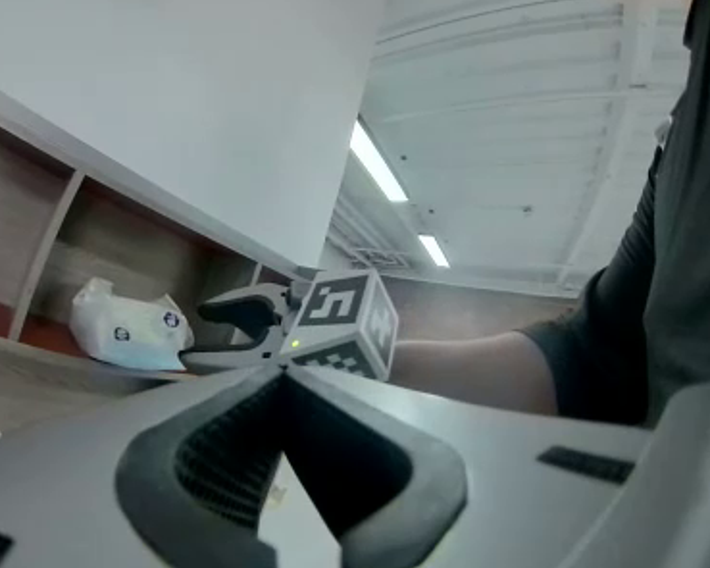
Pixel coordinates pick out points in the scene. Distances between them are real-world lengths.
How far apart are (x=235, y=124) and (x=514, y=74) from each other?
2.18 m

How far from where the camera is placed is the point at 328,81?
2.629 feet

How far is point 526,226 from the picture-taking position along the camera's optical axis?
3886 millimetres

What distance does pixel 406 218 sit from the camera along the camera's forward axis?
4.36 metres

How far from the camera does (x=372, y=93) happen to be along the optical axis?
7.160 ft

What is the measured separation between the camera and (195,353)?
24.9cm

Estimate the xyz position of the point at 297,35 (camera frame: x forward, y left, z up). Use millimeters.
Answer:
(639, 131, 711)

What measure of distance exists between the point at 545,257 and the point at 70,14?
5846 mm

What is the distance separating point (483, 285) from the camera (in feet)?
19.57

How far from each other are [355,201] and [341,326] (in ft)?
14.02

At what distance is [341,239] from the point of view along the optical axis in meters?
5.62

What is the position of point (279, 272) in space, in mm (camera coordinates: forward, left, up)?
(537, 140, 20)

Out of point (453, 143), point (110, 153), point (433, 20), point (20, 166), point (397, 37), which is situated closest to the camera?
point (20, 166)

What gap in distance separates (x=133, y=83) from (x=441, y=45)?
2.07 metres

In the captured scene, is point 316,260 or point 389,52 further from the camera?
point 389,52

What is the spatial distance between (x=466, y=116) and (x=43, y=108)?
2757mm

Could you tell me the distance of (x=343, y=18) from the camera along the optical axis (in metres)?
0.84

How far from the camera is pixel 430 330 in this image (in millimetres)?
6270

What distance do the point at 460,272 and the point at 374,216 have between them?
2.42 metres

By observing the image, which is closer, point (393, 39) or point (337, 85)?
point (337, 85)

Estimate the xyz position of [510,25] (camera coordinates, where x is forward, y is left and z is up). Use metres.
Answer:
(1.349, -1.082, 1.507)

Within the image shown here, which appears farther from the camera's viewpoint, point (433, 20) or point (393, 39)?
point (393, 39)

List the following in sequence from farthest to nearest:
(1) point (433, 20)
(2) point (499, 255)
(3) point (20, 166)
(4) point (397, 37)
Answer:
(2) point (499, 255) → (4) point (397, 37) → (1) point (433, 20) → (3) point (20, 166)
